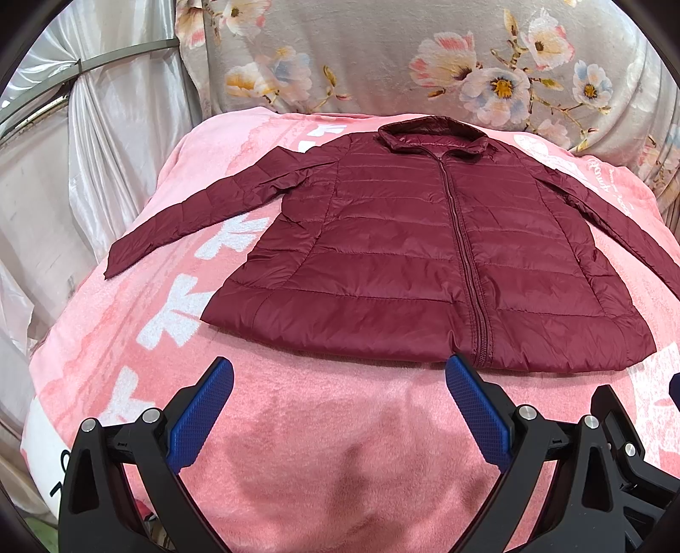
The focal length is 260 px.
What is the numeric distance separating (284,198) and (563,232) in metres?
0.436

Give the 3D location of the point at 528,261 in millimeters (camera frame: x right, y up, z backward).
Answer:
(212, 28, -244)

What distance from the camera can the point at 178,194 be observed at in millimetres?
492

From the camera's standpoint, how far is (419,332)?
0.625 ft

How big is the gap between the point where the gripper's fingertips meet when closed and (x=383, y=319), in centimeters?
8.4

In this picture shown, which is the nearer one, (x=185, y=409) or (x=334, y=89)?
(x=185, y=409)

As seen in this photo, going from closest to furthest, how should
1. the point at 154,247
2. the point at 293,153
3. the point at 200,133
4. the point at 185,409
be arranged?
the point at 185,409
the point at 154,247
the point at 293,153
the point at 200,133

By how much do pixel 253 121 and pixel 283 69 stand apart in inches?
7.16

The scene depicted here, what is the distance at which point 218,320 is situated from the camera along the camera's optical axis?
0.233 metres

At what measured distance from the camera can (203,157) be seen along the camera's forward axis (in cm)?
53.9

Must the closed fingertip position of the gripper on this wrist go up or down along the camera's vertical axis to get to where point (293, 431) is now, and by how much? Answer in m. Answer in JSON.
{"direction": "down", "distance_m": 0.079}

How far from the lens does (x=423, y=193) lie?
35.7 cm

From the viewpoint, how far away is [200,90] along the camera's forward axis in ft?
1.684

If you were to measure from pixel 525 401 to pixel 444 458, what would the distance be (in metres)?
0.087

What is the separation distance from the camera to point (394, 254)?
0.886 ft

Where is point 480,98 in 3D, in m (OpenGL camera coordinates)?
(0.380, 0.512, -0.508)

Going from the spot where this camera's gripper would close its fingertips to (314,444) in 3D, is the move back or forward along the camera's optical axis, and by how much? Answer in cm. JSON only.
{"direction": "forward", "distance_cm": 4.1}

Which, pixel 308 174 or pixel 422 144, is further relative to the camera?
pixel 422 144

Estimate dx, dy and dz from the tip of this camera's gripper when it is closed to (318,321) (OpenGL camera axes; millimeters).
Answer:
(-19, 6, -84)

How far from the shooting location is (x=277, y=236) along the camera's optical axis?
1.066 feet

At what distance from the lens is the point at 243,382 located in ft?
0.696

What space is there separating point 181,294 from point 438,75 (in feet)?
2.423

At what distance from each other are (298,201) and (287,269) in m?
0.147

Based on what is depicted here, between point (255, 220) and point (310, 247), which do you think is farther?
point (255, 220)

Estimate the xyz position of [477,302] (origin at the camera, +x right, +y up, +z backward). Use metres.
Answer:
(0.119, -0.014, -0.208)

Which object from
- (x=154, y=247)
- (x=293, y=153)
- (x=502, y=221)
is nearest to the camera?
(x=502, y=221)

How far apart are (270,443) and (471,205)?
1.233ft
